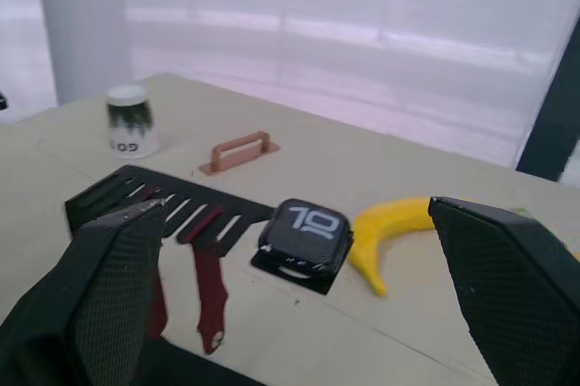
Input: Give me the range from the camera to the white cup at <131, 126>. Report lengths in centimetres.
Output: Its depth is about 57.5 centimetres.
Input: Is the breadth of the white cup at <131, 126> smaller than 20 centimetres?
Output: yes
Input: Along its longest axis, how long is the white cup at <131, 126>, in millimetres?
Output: close to 110 millimetres
